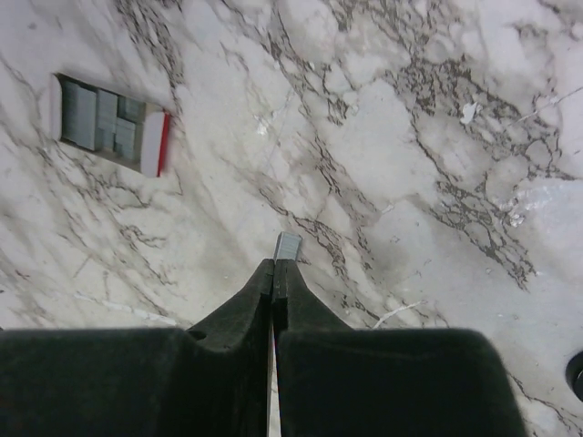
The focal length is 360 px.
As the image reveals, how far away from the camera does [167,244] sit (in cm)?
23.2

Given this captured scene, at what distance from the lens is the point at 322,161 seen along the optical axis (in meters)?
0.184

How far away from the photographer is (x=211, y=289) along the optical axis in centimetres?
23.4

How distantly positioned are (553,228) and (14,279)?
1.231 feet

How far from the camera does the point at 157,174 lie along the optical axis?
0.205 meters

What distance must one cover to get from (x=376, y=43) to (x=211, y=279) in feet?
0.539

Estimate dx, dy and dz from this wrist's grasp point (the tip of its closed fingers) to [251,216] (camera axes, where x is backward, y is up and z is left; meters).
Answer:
(-0.058, 0.020, 0.017)

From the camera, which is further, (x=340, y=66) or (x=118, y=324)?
(x=118, y=324)

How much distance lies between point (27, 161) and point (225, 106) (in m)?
0.156

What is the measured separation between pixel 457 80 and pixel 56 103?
21.6 cm

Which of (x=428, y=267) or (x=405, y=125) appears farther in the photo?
(x=428, y=267)

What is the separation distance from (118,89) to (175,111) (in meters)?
0.037

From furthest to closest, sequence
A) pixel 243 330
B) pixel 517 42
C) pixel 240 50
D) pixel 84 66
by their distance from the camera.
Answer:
1. pixel 84 66
2. pixel 240 50
3. pixel 517 42
4. pixel 243 330

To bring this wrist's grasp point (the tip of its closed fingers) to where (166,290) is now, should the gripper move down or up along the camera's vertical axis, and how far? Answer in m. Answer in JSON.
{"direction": "down", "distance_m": 0.031}

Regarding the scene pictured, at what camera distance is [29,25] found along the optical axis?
0.205m

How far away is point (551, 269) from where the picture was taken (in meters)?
0.171

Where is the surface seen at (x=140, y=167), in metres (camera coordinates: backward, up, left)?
(-0.207, 0.031, 0.088)

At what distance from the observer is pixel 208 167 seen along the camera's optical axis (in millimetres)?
204

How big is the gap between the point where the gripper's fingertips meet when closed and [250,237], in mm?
66

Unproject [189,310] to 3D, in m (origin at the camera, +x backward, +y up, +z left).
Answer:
(-0.246, -0.063, 0.071)

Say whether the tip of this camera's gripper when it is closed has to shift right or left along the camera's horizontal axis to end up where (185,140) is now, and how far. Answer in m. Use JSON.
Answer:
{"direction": "left", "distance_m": 0.054}

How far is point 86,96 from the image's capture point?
0.202 metres

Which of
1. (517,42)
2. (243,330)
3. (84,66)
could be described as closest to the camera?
(243,330)

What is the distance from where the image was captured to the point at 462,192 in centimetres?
17.0

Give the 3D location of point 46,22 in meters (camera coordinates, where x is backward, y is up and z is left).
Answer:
(-0.202, 0.113, 0.140)

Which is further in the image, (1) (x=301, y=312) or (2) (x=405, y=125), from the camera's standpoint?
(2) (x=405, y=125)

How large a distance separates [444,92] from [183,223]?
0.161 metres
